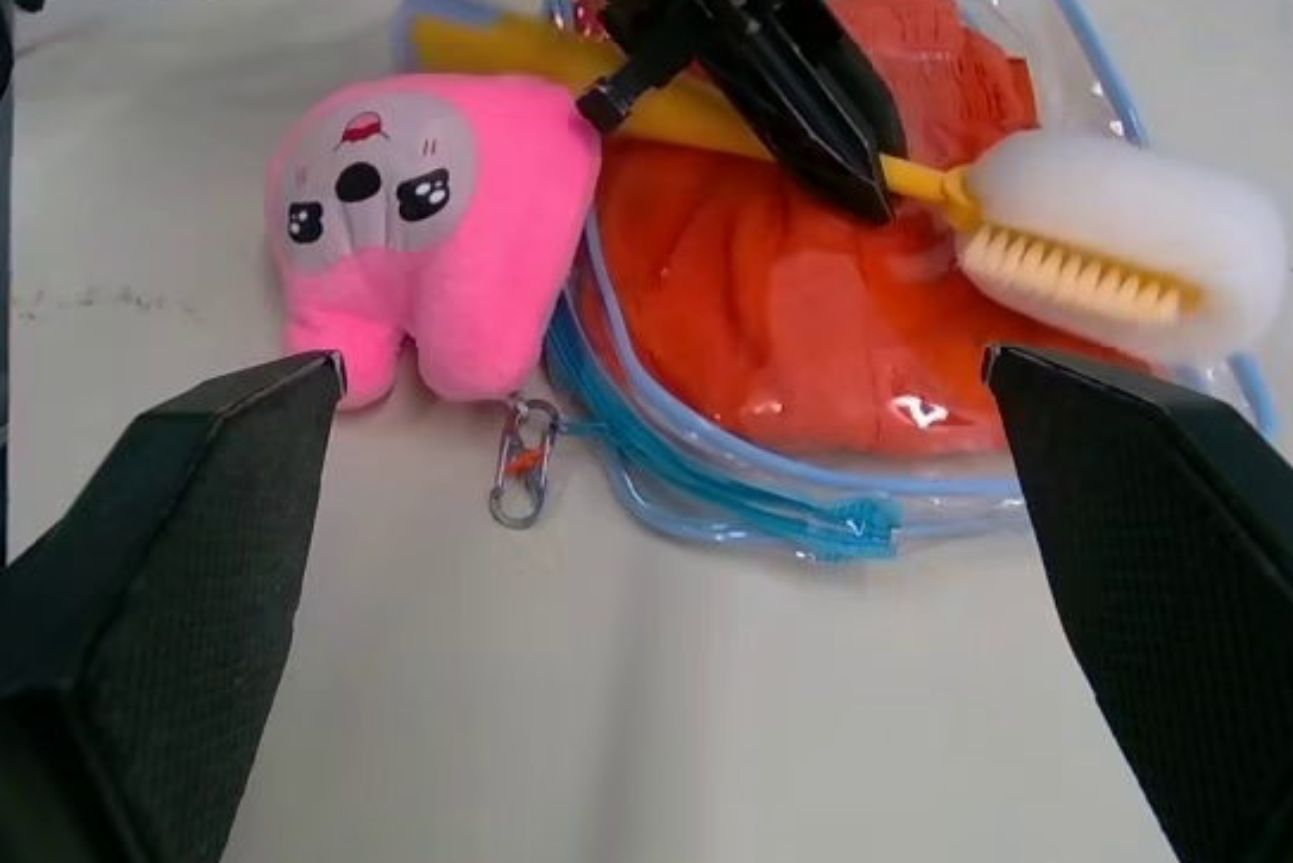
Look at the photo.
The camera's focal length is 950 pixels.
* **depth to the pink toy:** 22.9cm
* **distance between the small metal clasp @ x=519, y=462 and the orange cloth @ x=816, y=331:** 8.4cm
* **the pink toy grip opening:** 8.2cm
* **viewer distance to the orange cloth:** 24.8cm
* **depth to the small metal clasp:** 24.2cm
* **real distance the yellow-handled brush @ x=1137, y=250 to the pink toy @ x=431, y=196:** 17.4cm
